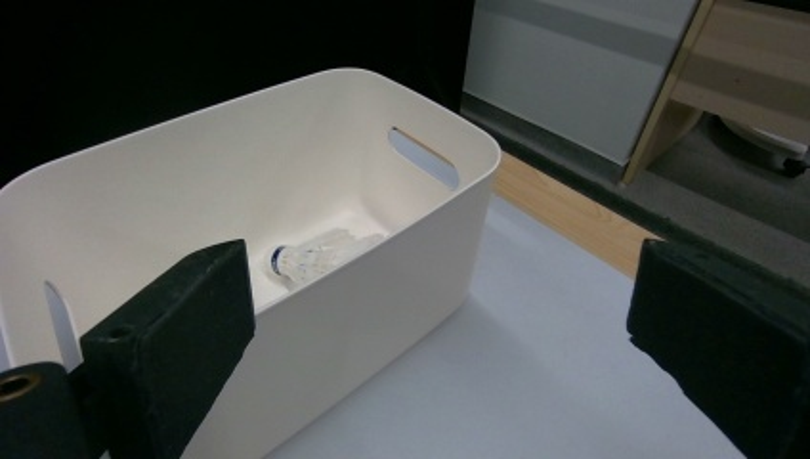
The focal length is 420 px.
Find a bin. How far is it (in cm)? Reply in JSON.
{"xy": [329, 152], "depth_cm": 37.9}
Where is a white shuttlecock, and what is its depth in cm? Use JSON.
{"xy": [302, 262], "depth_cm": 33.8}
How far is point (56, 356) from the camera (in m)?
0.187
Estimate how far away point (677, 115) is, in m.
1.425
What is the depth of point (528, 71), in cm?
149.4
